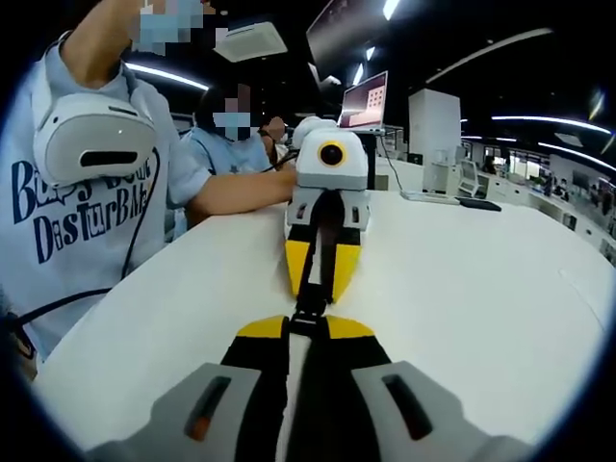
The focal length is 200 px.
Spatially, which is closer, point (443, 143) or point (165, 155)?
point (165, 155)

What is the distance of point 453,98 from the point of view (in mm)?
3214

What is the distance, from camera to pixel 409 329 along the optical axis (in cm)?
10.8

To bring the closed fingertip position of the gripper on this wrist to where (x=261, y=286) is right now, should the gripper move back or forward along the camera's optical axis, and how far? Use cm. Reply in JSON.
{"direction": "forward", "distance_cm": 3.3}

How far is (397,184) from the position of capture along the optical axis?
5.966ft

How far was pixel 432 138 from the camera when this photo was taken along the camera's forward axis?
3673 mm

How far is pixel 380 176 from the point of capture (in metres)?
1.829

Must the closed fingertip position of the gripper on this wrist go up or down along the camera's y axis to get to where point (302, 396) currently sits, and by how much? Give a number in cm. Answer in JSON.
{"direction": "down", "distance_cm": 2.6}

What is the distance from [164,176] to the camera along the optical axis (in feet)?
0.829

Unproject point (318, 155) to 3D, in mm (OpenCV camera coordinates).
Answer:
(12, -76, 200)

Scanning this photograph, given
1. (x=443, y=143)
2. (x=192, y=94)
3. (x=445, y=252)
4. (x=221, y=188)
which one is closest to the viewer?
(x=445, y=252)

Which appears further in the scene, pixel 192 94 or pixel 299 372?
pixel 192 94

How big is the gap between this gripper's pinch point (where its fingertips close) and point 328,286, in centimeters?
2.9

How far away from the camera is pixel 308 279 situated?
0.156 m

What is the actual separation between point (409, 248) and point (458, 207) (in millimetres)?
310

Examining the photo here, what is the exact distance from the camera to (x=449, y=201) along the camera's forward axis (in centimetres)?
41.3

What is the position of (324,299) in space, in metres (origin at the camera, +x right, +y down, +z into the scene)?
(0.013, 0.051, 0.138)

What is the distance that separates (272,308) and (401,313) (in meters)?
0.093

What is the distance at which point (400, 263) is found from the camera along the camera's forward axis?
0.186 metres

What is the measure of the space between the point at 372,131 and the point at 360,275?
598 millimetres

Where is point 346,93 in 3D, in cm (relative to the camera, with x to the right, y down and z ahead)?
(19.9, -68.3, 84.9)

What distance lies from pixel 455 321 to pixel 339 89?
1782 mm

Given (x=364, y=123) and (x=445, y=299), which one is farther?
(x=364, y=123)

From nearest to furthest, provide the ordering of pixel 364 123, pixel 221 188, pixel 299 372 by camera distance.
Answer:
pixel 299 372
pixel 221 188
pixel 364 123

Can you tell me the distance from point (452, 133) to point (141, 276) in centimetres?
543.8

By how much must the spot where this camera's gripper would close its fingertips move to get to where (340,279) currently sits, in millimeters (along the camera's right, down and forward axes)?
(14, -17, 19)

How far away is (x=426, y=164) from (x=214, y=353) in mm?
5024
